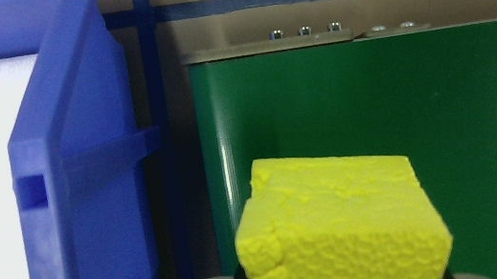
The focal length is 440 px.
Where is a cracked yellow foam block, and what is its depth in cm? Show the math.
Pixel: (342, 240)
Endpoints: (236, 239), (451, 239)
Size in the image = 451 - 236 = 215 px
Real size: about 5.8 cm
Distance from the camera = focal length * real size / size in the image = 440 * 5.8 / 215 = 11.9 cm
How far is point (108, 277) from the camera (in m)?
0.182
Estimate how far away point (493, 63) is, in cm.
21.2
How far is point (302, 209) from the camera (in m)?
0.132
